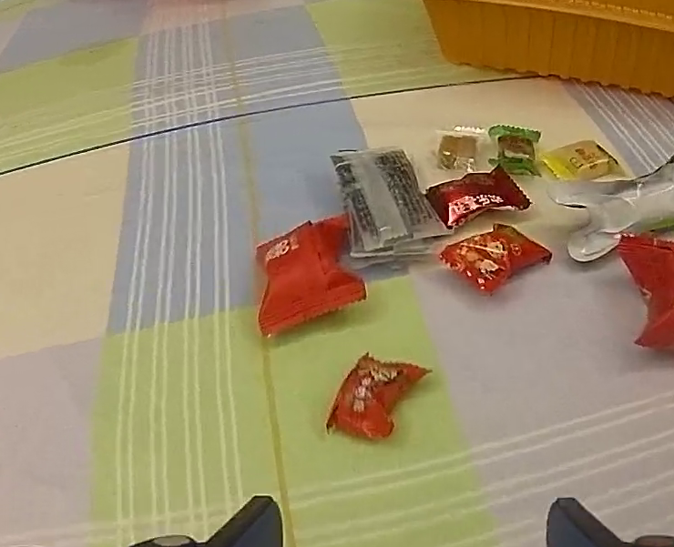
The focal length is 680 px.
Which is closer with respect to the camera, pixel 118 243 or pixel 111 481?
pixel 111 481

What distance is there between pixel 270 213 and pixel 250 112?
11.2cm

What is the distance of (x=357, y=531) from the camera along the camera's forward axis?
23.2 centimetres

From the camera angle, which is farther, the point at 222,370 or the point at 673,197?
the point at 673,197

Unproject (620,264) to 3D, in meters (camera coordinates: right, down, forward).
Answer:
(0.139, -0.007, 0.317)

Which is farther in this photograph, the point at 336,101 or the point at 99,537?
the point at 336,101

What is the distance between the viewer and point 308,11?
1.841 feet

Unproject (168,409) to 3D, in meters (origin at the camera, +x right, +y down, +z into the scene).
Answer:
(-0.072, 0.056, 0.279)

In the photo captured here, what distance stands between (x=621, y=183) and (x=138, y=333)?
0.811 feet

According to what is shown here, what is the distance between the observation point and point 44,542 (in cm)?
23.7

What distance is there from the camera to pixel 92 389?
291mm

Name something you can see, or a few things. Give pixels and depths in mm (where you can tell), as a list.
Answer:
- empty orange tray [603, 2]
- silver pouch [644, 202]: 320 mm
- checked tablecloth [25, 316]: 330 mm
- small red candy [372, 395]: 257 mm
- grey packet [384, 197]: 333 mm

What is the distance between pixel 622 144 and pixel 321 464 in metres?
0.277

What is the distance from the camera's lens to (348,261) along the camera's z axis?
331mm

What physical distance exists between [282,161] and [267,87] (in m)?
0.093

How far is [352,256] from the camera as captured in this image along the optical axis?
331 millimetres

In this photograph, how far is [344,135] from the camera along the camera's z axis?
41.7cm

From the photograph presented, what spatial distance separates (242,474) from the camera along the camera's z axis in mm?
253
